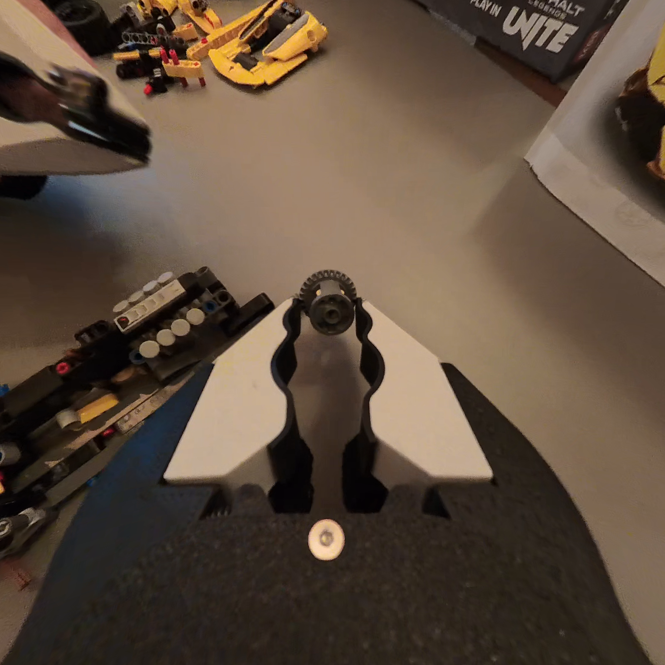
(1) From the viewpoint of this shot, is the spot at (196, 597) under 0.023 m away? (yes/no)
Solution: no
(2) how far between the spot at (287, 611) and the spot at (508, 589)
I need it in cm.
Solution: 3.2 cm
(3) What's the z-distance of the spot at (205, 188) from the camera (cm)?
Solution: 21.8 cm
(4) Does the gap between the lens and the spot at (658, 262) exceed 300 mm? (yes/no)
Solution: no
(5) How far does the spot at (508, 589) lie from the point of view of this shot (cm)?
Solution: 4.4 cm
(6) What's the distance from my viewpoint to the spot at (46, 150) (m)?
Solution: 0.107 m
